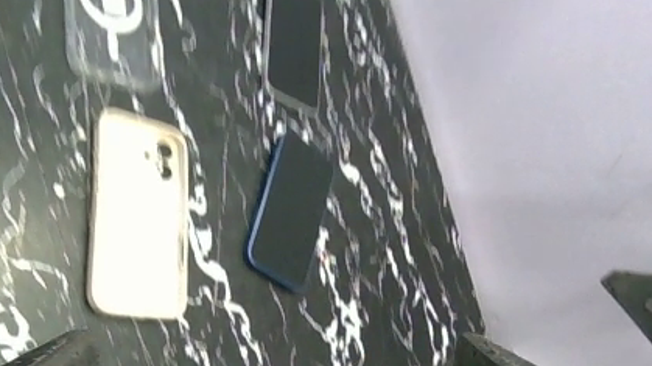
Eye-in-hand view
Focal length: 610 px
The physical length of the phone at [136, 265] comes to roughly sixteen centimetres.
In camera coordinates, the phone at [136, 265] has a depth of forty-five centimetres.
